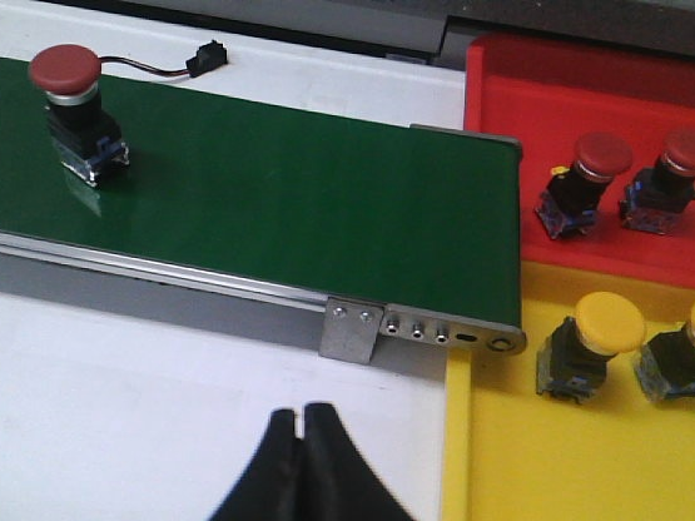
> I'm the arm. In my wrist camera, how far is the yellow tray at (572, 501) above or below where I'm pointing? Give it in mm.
down by 169 mm
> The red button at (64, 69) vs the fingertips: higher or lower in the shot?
higher
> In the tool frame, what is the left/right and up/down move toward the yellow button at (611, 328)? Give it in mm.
right by 164 mm and down by 68 mm
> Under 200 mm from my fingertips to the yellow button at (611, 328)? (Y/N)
N
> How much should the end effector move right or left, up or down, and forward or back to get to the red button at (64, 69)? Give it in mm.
left by 130 mm, up by 63 mm and forward by 253 mm
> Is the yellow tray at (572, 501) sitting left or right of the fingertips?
right
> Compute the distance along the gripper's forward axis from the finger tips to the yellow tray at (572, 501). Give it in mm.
193 mm
